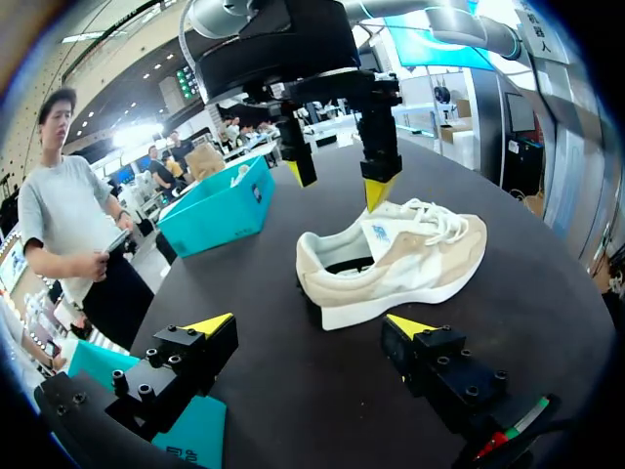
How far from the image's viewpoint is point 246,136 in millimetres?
3891

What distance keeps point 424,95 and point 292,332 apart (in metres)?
4.433

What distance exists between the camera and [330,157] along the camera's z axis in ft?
2.940

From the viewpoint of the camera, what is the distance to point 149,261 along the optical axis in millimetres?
2872

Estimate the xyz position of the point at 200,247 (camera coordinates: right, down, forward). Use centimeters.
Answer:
(-32.0, 2.4, 54.4)

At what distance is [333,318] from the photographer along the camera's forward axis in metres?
0.243

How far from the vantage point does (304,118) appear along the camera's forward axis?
4.305 m

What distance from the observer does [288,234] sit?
475mm

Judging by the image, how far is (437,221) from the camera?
0.220 m

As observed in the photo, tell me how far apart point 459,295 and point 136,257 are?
17.287 feet

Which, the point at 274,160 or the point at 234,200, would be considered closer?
the point at 234,200

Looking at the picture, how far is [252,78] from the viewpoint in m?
0.084

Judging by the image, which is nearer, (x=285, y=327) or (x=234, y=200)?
(x=285, y=327)

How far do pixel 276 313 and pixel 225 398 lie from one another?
15.7 centimetres

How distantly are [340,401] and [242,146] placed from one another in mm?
4080

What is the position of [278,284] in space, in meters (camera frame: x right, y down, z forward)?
(-0.055, 0.079, 0.354)

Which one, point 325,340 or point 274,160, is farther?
point 274,160
